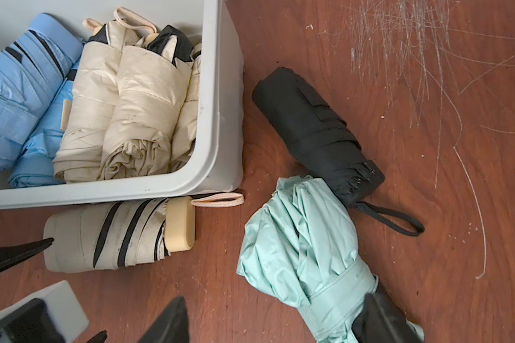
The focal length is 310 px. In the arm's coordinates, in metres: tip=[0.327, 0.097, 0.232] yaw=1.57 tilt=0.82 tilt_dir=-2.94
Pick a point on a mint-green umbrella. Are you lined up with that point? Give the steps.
Mint-green umbrella: at (302, 250)
Going straight down, the gripper lands at: (322, 279)
Offset right in the picture: about -0.015 m
Offset up in the picture: about 0.021 m
Picture right, in the arm's axes = (cos(yaw), sin(yaw)) = (cos(1.57), sin(1.57)) = (0.001, 1.000)
Picture up, in the arm's axes = (-sin(yaw), cos(yaw)) = (-1.000, 0.001)
Move = offset right * picture right + offset up * picture up = -0.015 * (0.001, 1.000) + 0.021 * (-1.000, 0.001) = (-0.021, -0.015) m
Target = tip + move = (0.327, 0.097) + (-0.021, -0.015) = (0.306, 0.082) m
Distance to move = sqrt((-0.021)^2 + (-0.015)^2) = 0.026 m
Lined up (within 0.02 m)? 0.026 >= 0.02, so no
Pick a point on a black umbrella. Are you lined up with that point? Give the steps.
Black umbrella: at (311, 127)
Going straight down, the gripper lands at: (322, 279)
Offset right in the picture: about -0.007 m
Offset up in the picture: about 0.128 m
Picture right, in the arm's axes = (cos(yaw), sin(yaw)) = (cos(1.57), sin(1.57)) = (0.001, 1.000)
Picture up, in the arm's axes = (-sin(yaw), cos(yaw)) = (-1.000, 0.001)
Move = offset right * picture right + offset up * picture up = -0.007 * (0.001, 1.000) + 0.128 * (-1.000, 0.001) = (-0.128, -0.007) m
Target = tip + move = (0.327, 0.097) + (-0.128, -0.007) = (0.199, 0.090) m
Distance to move = sqrt((-0.128)^2 + (-0.007)^2) = 0.128 m
Lined up (within 0.02 m)? 0.128 >= 0.02, so no
